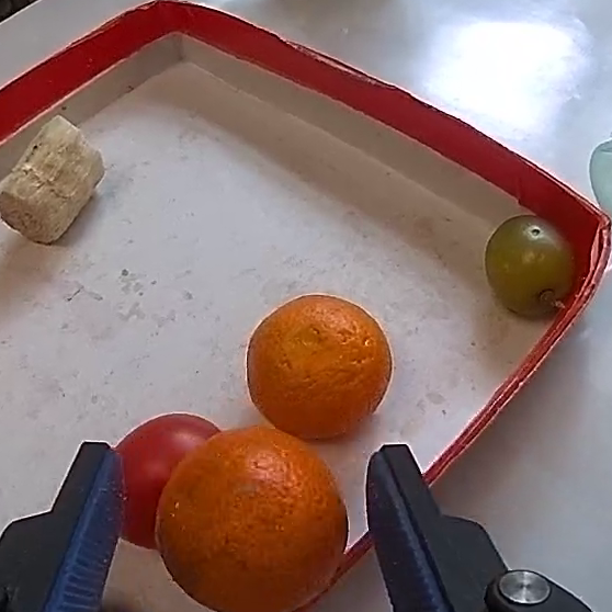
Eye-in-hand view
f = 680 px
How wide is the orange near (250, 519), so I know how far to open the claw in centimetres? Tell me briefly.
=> A gripper closing on the orange near (250, 519) needs an opening of about 3.5 centimetres.
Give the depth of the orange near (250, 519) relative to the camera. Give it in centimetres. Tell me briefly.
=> The orange near (250, 519) appears at a camera distance of 11.1 centimetres.
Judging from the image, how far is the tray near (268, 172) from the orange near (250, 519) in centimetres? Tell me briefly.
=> Straight-line distance, the tray near (268, 172) to the orange near (250, 519): 14.3 centimetres.
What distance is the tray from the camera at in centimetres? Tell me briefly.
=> The tray appears at a camera distance of 23.0 centimetres.
